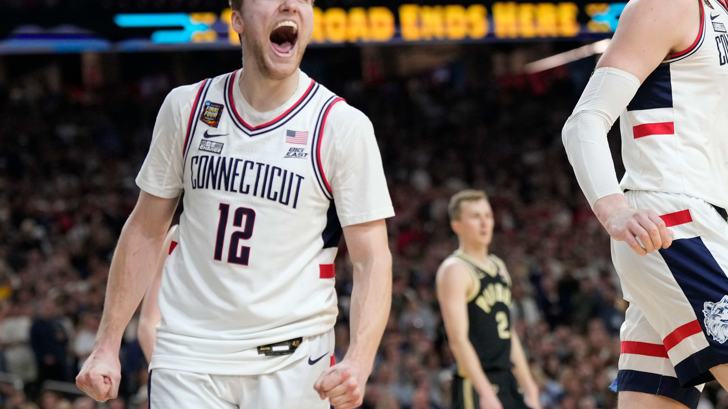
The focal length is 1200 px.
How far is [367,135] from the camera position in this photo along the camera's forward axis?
4.30 metres

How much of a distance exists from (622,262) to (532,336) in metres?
10.7

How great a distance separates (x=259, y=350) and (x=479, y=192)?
14.7 feet

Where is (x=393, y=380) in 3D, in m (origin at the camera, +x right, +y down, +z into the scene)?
(0.33, 2.01, 13.75)

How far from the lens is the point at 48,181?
68.0 feet

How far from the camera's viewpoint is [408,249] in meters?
18.6

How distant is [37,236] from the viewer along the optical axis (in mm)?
18012

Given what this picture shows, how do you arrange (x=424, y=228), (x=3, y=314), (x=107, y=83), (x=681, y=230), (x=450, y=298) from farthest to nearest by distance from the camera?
(x=107, y=83)
(x=424, y=228)
(x=3, y=314)
(x=450, y=298)
(x=681, y=230)

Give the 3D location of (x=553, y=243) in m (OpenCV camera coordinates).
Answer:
(3.00, 0.62, 18.87)

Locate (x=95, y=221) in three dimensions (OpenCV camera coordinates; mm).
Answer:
(-4013, 258, 18317)

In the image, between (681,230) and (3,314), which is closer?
(681,230)

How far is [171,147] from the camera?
436 centimetres

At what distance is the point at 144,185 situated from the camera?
437cm

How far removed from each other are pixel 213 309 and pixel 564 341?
11301mm

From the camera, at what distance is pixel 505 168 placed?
77.4 ft

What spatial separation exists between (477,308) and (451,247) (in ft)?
32.8

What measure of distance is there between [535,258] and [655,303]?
14.5 m

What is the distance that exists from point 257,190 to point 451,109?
72.4 feet

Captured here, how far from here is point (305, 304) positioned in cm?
420

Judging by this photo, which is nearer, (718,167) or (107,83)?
(718,167)

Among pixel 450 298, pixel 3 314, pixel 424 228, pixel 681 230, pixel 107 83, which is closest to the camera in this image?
pixel 681 230

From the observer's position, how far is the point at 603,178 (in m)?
3.86
